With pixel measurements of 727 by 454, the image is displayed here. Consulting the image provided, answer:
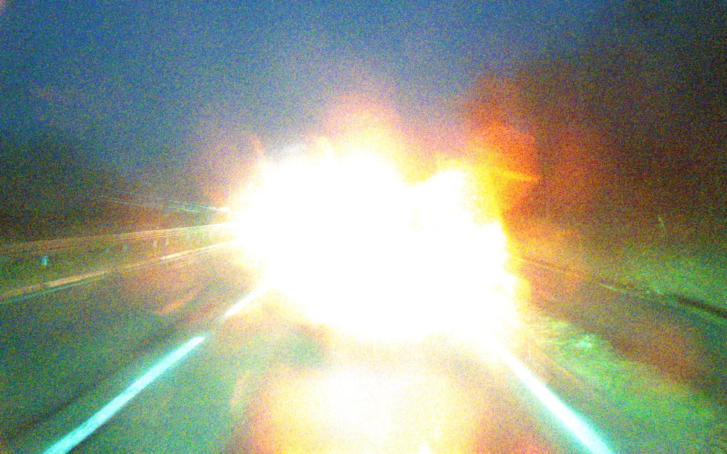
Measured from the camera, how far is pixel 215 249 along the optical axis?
24911 mm

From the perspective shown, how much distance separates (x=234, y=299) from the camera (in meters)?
11.6

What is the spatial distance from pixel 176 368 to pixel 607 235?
18.4 meters

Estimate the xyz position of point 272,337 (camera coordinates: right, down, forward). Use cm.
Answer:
(-103, 121, 771)

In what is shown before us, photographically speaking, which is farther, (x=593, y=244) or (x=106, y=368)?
(x=593, y=244)

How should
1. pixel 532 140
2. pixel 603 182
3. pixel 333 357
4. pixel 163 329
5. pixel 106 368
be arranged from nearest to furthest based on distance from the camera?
pixel 106 368 → pixel 333 357 → pixel 163 329 → pixel 603 182 → pixel 532 140

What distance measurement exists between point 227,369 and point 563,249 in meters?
19.4

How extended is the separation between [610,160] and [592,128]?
3.81m

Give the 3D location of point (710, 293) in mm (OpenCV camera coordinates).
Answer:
(6629, 1205, 12694)

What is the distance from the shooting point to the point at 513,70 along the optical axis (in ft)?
101

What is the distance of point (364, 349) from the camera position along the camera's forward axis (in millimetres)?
7330

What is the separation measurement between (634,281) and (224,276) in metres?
9.60

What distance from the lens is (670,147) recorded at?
62.5ft

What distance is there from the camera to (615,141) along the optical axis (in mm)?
23137

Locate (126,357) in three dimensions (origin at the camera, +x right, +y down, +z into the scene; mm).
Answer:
(-2473, 1294, 7094)

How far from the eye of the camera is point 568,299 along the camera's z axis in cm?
1137

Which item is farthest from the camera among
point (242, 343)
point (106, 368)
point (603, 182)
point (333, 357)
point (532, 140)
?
point (532, 140)

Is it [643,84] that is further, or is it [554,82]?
[554,82]

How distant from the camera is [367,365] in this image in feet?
23.4

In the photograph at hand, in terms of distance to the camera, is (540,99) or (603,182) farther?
(540,99)

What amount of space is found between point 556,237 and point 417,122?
2097 cm

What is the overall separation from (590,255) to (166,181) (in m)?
24.3

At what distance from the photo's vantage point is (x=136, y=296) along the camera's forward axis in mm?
11519
